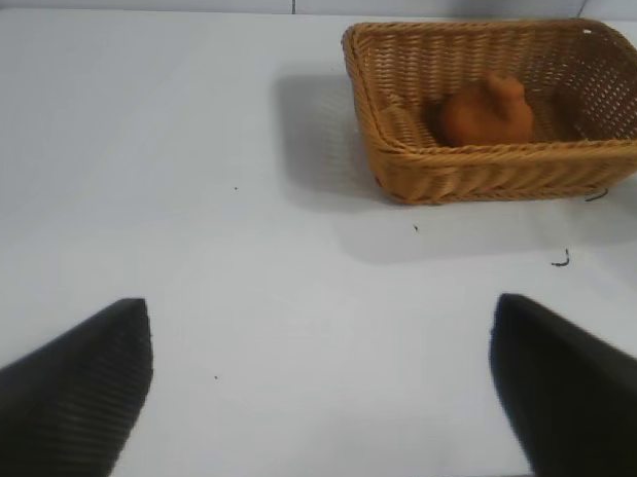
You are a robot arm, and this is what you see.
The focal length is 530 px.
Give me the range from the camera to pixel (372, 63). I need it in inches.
20.6
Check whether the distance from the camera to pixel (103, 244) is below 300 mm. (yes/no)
No.
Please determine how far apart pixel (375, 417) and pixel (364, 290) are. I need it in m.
0.100
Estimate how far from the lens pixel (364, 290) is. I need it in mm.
424
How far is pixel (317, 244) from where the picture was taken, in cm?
44.9
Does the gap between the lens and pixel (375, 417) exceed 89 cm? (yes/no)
No.
